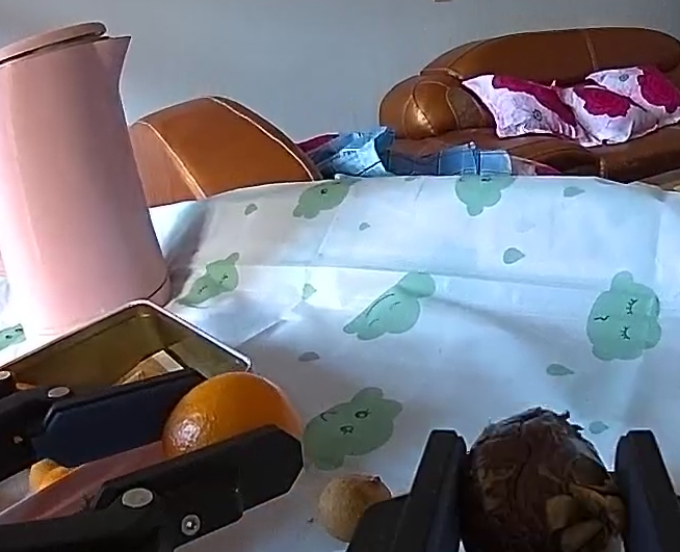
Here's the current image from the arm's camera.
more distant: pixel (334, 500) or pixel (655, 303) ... pixel (655, 303)
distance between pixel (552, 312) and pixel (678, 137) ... 251.4 cm
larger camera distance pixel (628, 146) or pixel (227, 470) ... pixel (628, 146)
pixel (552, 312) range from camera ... 36.0 cm
